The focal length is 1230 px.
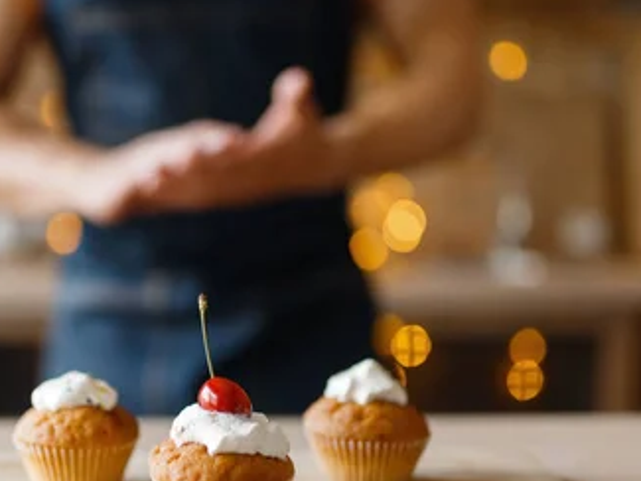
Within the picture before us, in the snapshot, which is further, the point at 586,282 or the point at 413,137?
the point at 586,282

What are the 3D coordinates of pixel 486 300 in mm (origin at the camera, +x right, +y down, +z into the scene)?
(319, 117, 2405)

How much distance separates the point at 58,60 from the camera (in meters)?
1.44

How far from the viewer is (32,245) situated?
9.08 feet

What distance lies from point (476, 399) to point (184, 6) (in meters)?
1.35

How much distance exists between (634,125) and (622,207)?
0.20 metres

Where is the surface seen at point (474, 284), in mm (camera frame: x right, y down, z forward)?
(298, 87, 2425)

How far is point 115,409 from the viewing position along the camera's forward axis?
3.10 ft

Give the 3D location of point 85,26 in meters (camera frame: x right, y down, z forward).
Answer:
(-0.26, -0.24, 1.37)

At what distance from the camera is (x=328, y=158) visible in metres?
1.22

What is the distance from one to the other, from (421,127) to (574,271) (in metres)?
1.44

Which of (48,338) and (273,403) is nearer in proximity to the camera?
(273,403)

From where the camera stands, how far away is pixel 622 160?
302 centimetres

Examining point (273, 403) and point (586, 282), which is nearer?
point (273, 403)

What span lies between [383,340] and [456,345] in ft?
0.48

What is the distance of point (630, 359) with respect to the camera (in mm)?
2448

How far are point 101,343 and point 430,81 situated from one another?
1.57 ft

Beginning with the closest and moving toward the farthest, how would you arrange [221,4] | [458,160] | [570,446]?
[570,446] < [221,4] < [458,160]

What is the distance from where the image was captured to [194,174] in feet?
3.45

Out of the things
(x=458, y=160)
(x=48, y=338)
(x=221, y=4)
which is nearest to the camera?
(x=221, y=4)

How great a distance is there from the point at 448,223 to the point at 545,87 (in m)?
0.40

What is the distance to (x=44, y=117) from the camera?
9.25ft

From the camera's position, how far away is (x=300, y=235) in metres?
1.42
